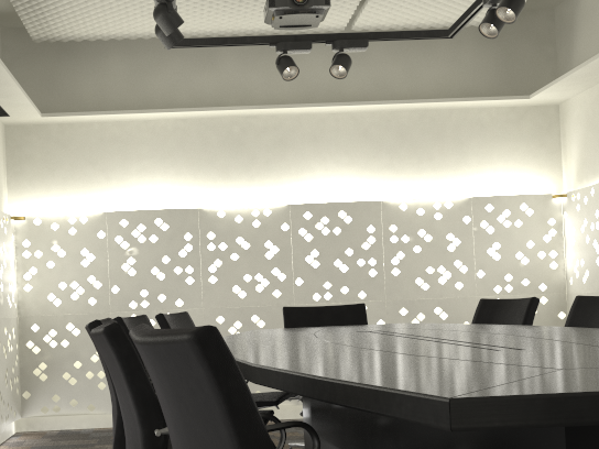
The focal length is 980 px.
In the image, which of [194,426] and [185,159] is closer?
[194,426]

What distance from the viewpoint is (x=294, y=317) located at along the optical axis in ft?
15.8

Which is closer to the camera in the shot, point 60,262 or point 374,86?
point 60,262

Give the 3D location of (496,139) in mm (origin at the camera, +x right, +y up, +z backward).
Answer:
(1306, 565, -6726)

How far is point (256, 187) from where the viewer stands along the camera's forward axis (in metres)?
6.51

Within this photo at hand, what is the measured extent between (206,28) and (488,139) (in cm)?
204

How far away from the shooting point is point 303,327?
4.82 m

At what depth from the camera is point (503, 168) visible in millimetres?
6713

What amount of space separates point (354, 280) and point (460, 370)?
4771 mm

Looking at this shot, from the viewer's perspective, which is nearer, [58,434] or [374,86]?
[58,434]

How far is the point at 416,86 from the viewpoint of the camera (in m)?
6.69

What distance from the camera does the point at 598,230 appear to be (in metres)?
6.05

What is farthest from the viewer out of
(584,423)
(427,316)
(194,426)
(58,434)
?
(427,316)

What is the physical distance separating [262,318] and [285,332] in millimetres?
2410

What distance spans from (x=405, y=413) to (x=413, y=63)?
5.59 metres

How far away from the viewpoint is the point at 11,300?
5843mm

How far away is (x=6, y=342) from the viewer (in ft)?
18.5

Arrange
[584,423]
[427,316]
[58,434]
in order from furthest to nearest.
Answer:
[427,316], [58,434], [584,423]

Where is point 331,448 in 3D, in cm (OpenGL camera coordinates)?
(9, -59, -257)

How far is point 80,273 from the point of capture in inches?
243

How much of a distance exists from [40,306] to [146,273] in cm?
72

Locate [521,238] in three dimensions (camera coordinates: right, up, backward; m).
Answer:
(1.44, -0.10, -6.54)

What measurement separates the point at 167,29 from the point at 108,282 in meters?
2.63
